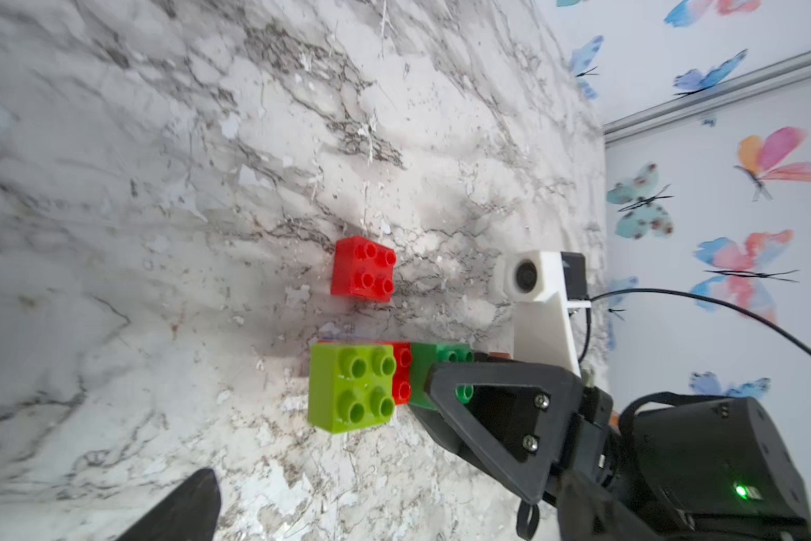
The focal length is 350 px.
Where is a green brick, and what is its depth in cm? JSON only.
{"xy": [352, 372], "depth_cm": 14.5}
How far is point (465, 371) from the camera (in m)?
0.17
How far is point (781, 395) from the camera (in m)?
0.54
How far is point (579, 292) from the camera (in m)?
0.24
